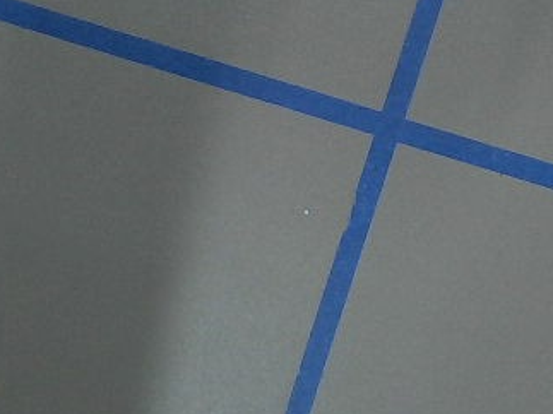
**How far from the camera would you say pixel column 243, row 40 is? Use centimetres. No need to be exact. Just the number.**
32

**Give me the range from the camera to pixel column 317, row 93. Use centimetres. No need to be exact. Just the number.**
33

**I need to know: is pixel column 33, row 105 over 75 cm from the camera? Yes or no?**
No.

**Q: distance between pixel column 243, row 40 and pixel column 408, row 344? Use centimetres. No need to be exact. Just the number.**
15

